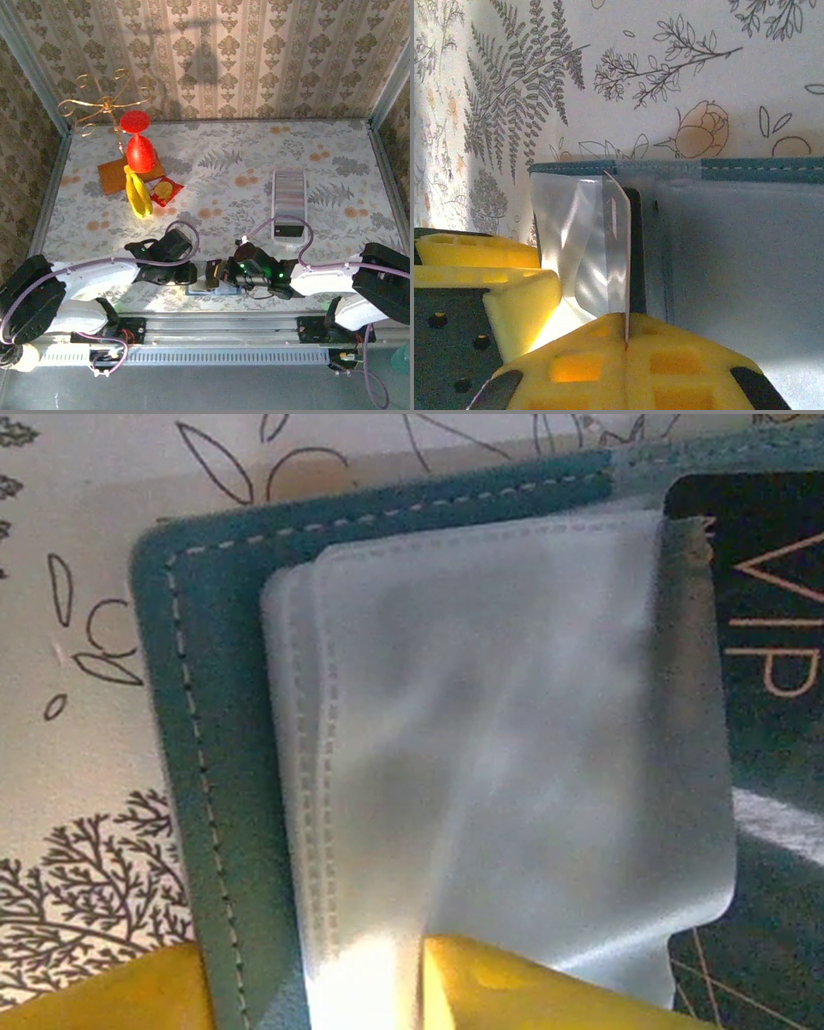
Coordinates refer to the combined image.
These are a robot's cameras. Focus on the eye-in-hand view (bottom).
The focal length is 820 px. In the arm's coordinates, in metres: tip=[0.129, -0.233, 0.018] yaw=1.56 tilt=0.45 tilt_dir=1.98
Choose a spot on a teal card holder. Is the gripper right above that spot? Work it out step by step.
Teal card holder: at (214, 778)
Where the gripper would land: (318, 981)
Gap right in the picture ≈ -0.010 m
Gap up in the picture ≈ 0.026 m
Picture right, in the arm's axes = (cos(yaw), sin(yaw)) = (cos(1.56), sin(1.56)) = (0.011, 1.000)
Picture up, in the arm's axes = (-sin(yaw), cos(yaw)) = (-1.000, 0.011)
Move = gap right * picture right + gap up * picture up = -0.010 * (0.011, 1.000) + 0.026 * (-1.000, 0.011) = (-0.026, -0.010) m
Goal = tip + move = (0.129, -0.233) + (-0.026, -0.010) = (0.103, -0.243) m
Length of the move = sqrt((-0.026)^2 + (-0.010)^2) = 0.028 m
Lined up (within 0.02 m)? 0.028 >= 0.02, so no
